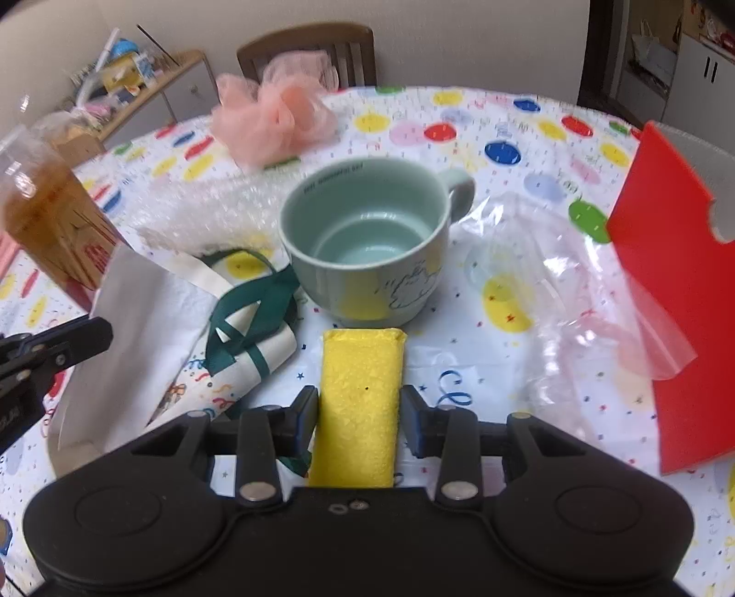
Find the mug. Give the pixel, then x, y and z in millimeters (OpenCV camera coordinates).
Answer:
(368, 244), at (5, -45, 219)

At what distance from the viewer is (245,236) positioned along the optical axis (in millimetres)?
241

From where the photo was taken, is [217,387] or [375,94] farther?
[375,94]

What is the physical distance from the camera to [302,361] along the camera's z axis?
0.200 m

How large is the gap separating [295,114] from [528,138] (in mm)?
246

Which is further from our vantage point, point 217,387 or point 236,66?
point 236,66

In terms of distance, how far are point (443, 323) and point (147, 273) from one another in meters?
0.180

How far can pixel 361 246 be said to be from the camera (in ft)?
0.717

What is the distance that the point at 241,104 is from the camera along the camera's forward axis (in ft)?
0.911

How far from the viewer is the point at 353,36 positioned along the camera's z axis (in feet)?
2.380

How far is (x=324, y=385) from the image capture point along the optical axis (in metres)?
0.144

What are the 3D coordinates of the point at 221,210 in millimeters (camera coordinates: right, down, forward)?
(-122, -91, 275)

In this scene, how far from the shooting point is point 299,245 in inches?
7.07

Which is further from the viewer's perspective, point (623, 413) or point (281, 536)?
point (623, 413)

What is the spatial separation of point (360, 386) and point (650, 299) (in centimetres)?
19.8

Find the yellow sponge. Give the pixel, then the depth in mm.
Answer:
(357,404), 138 mm

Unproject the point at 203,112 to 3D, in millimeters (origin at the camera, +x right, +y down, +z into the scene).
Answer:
(-505, -648, 881)

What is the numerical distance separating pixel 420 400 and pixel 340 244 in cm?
12.7

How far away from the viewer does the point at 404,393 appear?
125 mm
